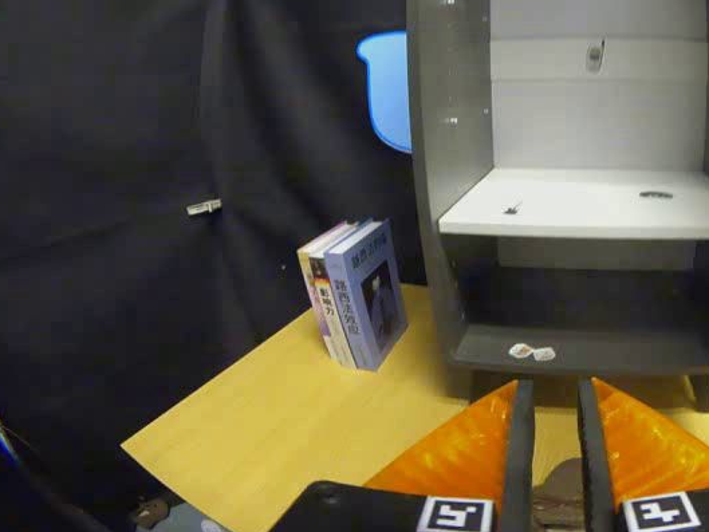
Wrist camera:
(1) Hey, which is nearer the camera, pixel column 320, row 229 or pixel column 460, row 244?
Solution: Pixel column 460, row 244.
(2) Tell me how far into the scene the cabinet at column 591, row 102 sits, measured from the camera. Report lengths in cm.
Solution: About 54.2 centimeters.
